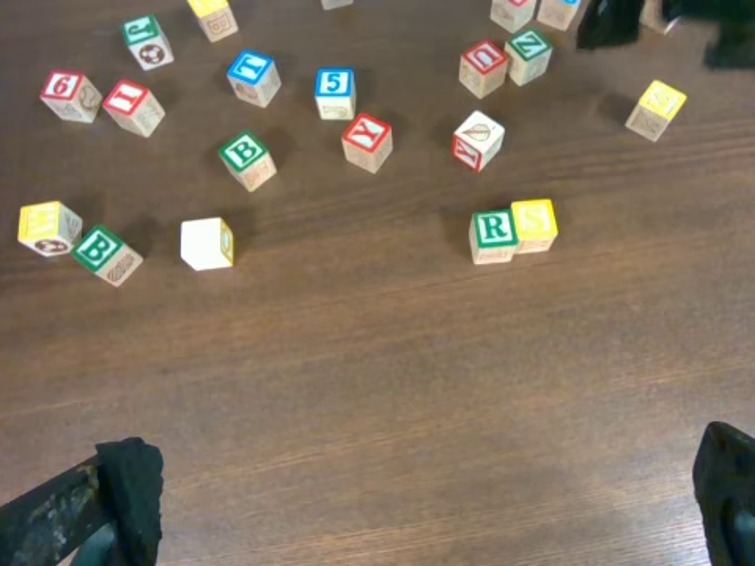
**how far r the fingers from the yellow-faced cube at (51, 225)
Answer in centimeters. Tell me briefly.**
40.7 cm from the fingertips.

**By how much should the gripper move forward to bring its tips level with the green-faced cube at (246, 156), in centimeters? Tell me briefly.**
I'd say 33.5 cm.

**Is the gripper more to the left than the green-faced cube at (246, 156) is?**
no

